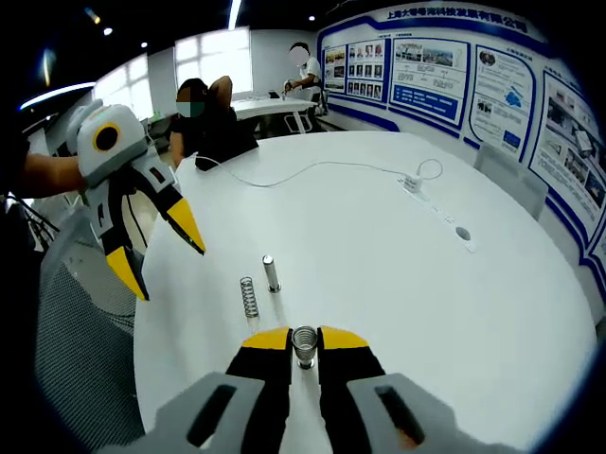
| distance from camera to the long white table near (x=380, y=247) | 11.7 in |
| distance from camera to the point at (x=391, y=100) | 84.0 in |
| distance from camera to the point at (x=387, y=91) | 83.0 in |
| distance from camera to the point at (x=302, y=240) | 12.1 in |
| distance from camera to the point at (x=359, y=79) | 99.0 in |
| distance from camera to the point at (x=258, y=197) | 15.7 in |
